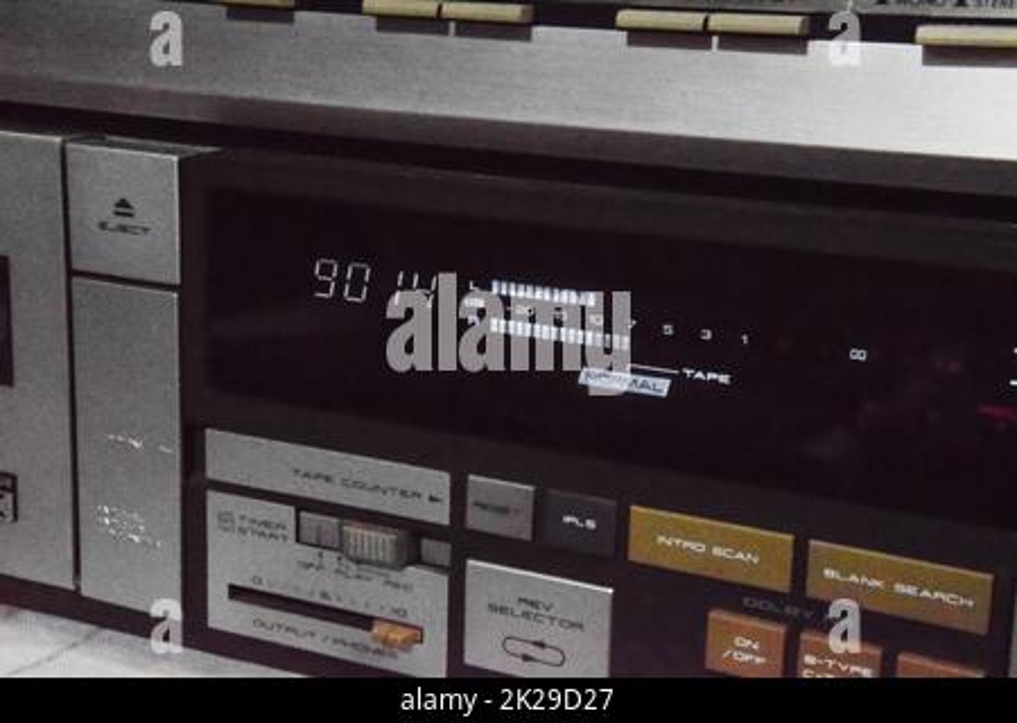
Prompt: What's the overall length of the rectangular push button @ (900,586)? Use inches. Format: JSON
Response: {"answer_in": 1.3}

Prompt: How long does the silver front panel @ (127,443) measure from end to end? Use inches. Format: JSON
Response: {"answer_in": 2.6}

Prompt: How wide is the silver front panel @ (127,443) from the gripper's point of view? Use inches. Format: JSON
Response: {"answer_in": 0.8}

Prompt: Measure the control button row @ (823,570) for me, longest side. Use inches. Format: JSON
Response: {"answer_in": 2.7}

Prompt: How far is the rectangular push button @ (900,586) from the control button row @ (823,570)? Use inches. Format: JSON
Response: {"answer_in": 0.6}

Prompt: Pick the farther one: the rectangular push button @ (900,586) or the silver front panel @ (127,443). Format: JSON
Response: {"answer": "silver front panel"}

